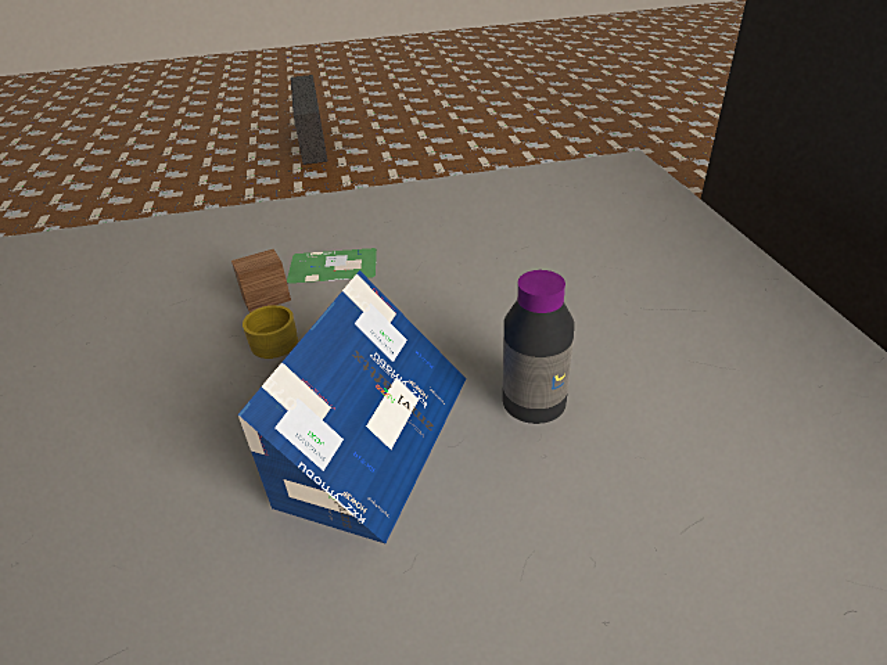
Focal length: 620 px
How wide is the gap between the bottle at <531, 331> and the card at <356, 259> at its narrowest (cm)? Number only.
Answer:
19.8
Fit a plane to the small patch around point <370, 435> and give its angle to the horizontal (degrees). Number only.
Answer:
47
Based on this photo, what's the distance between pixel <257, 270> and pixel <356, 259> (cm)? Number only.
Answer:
11.4
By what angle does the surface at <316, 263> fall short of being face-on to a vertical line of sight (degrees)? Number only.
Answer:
0
